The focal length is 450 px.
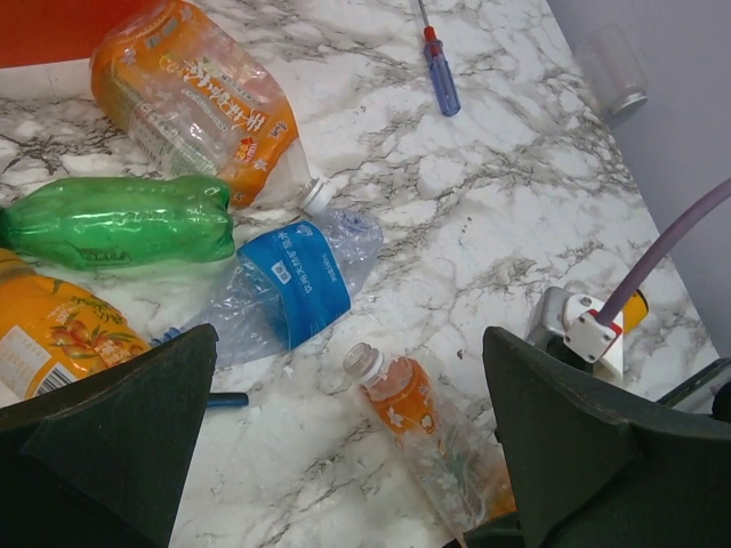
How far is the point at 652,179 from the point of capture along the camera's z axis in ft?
2.299

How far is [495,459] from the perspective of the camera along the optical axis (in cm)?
38.9

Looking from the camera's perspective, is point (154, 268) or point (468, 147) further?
point (468, 147)

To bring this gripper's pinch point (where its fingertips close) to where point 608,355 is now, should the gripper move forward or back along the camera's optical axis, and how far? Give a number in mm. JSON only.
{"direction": "forward", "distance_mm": 71}

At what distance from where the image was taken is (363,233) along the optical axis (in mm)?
373

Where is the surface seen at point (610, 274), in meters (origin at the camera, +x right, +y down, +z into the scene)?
(0.318, -0.007, 0.587)

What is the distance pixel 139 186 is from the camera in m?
0.286

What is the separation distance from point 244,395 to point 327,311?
8.9 centimetres

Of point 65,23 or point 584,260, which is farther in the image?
point 584,260

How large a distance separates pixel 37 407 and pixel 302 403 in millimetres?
277

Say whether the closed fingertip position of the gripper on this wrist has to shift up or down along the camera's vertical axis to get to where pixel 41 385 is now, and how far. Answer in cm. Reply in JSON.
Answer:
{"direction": "down", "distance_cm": 3.6}

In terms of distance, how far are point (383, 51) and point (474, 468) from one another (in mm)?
457

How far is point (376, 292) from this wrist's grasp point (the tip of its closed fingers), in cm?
26.4

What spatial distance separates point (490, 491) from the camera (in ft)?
1.210

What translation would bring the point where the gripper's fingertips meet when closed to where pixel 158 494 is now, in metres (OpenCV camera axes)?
(-0.045, 0.034, -0.040)

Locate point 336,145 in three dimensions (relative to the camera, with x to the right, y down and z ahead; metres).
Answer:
(-0.033, -0.134, 0.446)

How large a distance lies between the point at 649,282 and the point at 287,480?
559 millimetres

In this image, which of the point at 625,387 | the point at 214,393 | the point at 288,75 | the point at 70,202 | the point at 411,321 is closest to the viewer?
the point at 70,202

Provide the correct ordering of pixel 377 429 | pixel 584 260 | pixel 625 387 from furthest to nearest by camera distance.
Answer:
pixel 584 260
pixel 625 387
pixel 377 429

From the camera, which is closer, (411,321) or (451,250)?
(411,321)

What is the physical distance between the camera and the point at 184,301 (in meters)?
0.333

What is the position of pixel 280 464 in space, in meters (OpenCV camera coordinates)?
(-0.065, 0.136, 0.328)

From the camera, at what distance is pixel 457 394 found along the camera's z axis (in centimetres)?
41.8

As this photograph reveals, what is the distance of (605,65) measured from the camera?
70.1 cm

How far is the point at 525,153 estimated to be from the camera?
1.921ft

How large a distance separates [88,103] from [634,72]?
73.4 centimetres

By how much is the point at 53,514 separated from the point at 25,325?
0.206 m
